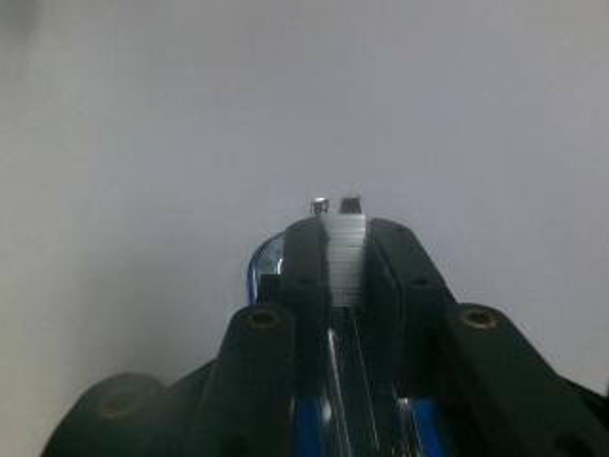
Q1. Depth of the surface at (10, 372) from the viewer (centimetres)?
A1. 13.2 cm

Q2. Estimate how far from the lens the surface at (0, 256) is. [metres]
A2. 0.152 m

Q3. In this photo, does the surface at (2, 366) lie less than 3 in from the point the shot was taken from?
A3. No

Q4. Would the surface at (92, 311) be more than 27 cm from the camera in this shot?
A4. No

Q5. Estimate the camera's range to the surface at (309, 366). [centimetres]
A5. 7.5 cm

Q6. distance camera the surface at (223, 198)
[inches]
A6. 6.4 in

